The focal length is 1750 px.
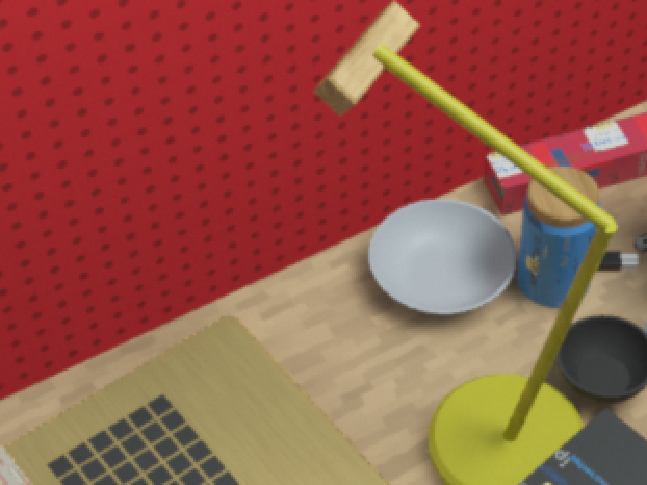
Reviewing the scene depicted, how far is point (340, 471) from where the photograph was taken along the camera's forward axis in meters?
1.419

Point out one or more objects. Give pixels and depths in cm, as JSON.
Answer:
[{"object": "bowl", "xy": [606, 359], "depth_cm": 149.3}]

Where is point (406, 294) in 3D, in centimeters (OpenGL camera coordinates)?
(7.3, -4.6, -154.0)

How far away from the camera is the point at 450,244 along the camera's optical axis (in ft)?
5.183

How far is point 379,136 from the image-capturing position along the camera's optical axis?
2.043 meters

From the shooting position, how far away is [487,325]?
60.01 inches

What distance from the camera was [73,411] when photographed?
1.465m

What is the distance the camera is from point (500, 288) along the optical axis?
59.54 inches

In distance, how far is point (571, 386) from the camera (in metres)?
1.447

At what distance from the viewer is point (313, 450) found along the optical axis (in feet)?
4.700
